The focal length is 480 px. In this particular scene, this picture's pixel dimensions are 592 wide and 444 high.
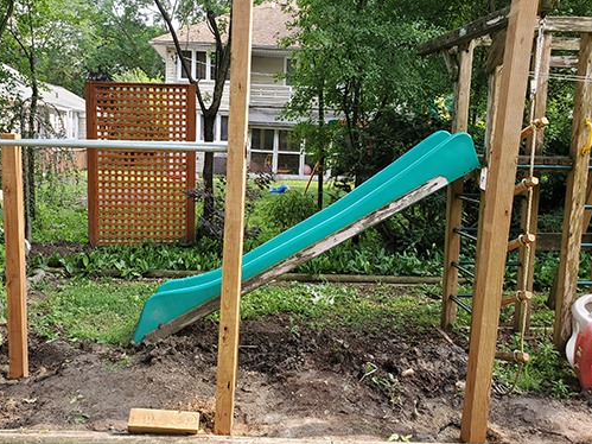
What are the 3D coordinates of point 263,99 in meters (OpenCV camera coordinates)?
(-1.18, -4.50, 17.43)

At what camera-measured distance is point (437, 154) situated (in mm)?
2855

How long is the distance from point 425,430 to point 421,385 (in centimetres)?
45

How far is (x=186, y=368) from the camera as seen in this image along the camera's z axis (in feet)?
9.42

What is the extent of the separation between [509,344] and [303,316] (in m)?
1.48

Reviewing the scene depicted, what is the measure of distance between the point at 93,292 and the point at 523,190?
136 inches

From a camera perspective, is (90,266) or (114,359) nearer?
(114,359)

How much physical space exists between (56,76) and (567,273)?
1123 inches

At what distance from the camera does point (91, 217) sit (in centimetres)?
575

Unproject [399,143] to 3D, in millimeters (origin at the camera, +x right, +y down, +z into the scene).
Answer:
(1213, -937, 5748)

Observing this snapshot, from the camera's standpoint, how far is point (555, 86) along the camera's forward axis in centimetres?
658

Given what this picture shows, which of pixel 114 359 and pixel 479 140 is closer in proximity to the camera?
pixel 114 359

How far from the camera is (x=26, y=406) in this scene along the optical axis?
7.74 feet

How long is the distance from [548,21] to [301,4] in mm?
4004

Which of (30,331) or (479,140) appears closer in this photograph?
(30,331)

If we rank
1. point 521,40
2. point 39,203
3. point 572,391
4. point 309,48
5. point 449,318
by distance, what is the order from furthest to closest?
point 39,203 > point 309,48 > point 449,318 > point 572,391 > point 521,40

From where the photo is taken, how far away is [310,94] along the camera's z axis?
254 inches

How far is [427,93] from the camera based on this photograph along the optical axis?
5.93m

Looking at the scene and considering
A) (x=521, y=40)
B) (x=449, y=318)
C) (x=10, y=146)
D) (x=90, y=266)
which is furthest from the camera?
(x=90, y=266)

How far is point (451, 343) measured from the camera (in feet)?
11.2

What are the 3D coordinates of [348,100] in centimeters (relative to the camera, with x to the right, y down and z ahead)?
(67, -159, 628)

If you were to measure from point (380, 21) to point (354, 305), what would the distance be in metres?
3.75

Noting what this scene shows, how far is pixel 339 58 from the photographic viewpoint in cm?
563
